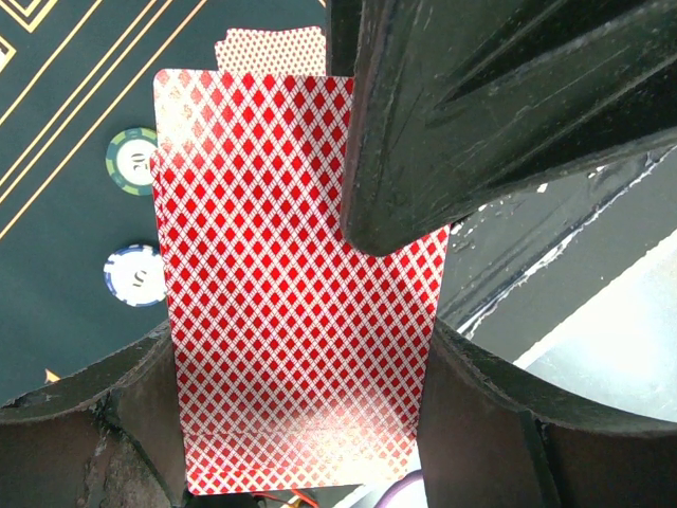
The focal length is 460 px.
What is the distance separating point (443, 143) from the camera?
0.244ft

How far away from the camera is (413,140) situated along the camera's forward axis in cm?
7.3

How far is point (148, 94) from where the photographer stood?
26.5 centimetres

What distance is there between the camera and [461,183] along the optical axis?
0.08 metres

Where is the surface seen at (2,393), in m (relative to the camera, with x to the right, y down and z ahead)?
(-0.241, 0.100, 0.309)

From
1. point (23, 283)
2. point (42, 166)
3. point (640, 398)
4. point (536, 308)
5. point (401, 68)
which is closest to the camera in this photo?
point (401, 68)

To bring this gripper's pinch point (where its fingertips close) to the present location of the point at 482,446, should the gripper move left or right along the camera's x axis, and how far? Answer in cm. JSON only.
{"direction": "right", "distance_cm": 3.7}

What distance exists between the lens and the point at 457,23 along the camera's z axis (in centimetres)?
5.9

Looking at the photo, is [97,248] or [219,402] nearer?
[219,402]

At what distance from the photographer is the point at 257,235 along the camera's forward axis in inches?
3.84

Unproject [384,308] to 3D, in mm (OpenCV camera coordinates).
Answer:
(11, 13, 109)

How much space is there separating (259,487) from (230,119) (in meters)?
0.10

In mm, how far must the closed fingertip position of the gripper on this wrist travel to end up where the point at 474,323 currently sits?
225

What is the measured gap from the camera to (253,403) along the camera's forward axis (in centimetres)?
11.4

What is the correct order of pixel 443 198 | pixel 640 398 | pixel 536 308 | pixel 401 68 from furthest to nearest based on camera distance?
1. pixel 640 398
2. pixel 536 308
3. pixel 443 198
4. pixel 401 68

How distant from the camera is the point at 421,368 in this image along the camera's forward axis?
0.12 m

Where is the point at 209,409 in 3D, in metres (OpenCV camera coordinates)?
(-0.032, 0.039, 0.112)

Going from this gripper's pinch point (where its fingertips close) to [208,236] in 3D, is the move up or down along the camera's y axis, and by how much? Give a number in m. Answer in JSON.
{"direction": "up", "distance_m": 0.023}

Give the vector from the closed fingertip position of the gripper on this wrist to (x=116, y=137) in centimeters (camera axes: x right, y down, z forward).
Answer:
(-12.1, -8.8, 11.4)

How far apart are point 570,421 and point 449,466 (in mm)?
44

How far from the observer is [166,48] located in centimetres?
25.8

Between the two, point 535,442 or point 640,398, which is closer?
point 535,442

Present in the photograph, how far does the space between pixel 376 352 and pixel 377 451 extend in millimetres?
33

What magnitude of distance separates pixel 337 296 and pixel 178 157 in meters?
0.05

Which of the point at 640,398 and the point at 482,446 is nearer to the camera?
the point at 482,446

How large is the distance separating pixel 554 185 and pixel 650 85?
0.27 meters

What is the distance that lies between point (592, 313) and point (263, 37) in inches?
12.06
